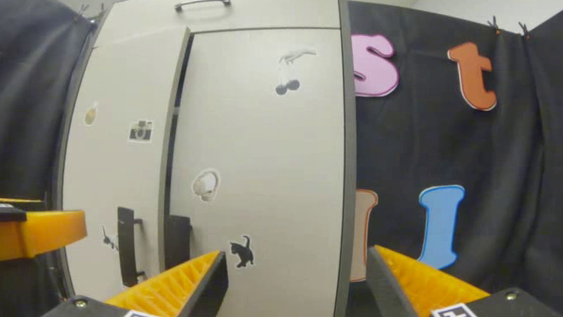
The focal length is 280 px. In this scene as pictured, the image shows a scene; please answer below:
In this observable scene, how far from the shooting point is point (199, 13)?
46.3cm

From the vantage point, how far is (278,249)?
359 mm

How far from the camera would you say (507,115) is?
2.045 ft

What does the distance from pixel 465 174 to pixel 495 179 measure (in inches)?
4.42

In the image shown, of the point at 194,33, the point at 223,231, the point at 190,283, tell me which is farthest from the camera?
the point at 194,33

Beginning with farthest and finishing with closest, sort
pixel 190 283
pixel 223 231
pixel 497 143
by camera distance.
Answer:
1. pixel 497 143
2. pixel 223 231
3. pixel 190 283

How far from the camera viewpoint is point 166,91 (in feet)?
1.277

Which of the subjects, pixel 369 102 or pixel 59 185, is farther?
pixel 369 102

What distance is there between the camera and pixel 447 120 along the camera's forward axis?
0.668m

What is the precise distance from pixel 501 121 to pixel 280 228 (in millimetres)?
753

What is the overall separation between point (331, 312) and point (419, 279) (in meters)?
0.307

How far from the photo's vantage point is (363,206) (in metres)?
0.700

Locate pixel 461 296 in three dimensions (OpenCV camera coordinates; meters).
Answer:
(0.072, 0.067, 0.081)

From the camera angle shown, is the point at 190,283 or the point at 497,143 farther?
the point at 497,143

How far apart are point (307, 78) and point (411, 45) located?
55.9 cm

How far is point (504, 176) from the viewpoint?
61.5cm

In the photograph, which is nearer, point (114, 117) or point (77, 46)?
point (114, 117)

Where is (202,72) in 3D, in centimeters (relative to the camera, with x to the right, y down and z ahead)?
(-13.4, -16.1, 42.2)

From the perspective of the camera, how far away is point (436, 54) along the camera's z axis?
0.702 meters

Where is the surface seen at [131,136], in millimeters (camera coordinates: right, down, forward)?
(-238, -36, 386)

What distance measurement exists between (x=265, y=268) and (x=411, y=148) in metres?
0.539

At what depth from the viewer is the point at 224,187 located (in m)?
0.379

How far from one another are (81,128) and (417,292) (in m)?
0.544
